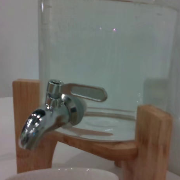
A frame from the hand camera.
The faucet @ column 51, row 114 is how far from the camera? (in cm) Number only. 20.7
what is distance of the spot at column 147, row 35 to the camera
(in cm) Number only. 21.8
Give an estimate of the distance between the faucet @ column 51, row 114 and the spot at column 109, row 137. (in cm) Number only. 6.6
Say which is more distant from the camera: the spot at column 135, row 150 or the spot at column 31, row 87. spot at column 31, row 87
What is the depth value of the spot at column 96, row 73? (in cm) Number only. 22.1
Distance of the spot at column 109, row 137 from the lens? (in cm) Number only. 23.7
